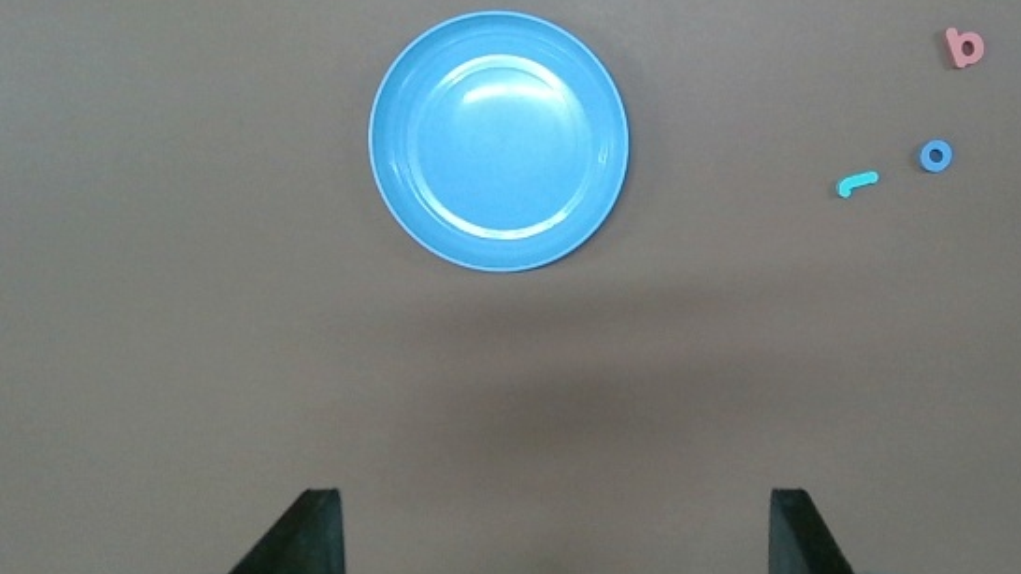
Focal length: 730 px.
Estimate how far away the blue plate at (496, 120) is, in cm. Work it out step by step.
Real span ~ 19.7 cm
Edges: (498, 12), (498, 270)
Span in pixels = 270 - 12 = 258 px
Depth = focal length * real span / span in pixels = 730 * 19.7 / 258 = 55.7 cm
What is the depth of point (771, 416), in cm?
60.6
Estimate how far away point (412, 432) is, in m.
0.606
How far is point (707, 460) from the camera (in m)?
0.610
